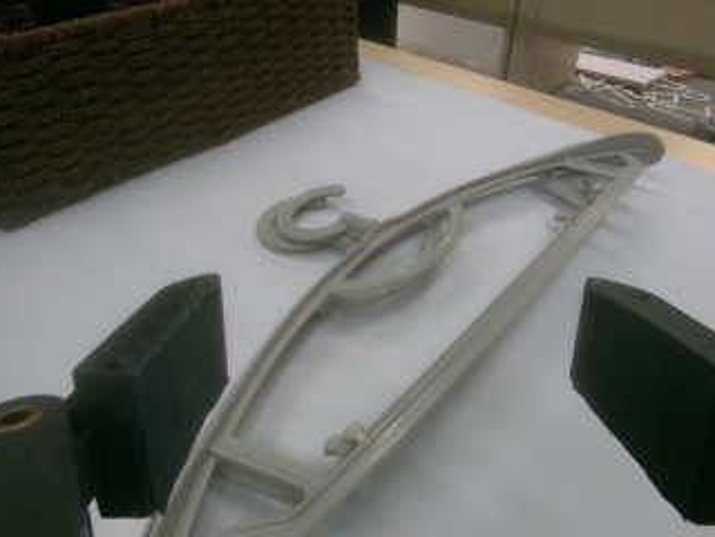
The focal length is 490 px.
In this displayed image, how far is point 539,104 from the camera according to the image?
0.532 meters

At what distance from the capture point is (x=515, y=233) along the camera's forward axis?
341 millimetres

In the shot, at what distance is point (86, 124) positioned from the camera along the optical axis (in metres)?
0.355

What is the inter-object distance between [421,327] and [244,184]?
200 millimetres

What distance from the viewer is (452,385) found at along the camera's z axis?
0.825 ft

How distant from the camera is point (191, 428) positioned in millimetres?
82

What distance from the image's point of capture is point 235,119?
443mm

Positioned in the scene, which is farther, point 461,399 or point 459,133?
point 459,133

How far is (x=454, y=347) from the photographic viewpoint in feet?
0.851

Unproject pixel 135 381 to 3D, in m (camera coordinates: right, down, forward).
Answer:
(-0.030, 0.015, 0.065)

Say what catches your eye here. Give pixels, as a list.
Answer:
- hanger (463, 258)

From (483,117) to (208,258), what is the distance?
29.8 centimetres

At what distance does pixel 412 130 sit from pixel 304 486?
0.342 meters

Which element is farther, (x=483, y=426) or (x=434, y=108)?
(x=434, y=108)

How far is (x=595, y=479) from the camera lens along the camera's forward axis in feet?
0.703

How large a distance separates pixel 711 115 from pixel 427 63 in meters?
1.843

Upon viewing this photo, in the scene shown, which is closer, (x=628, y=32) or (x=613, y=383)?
(x=613, y=383)

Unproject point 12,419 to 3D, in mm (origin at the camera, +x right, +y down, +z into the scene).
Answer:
(-45, 20, 63)
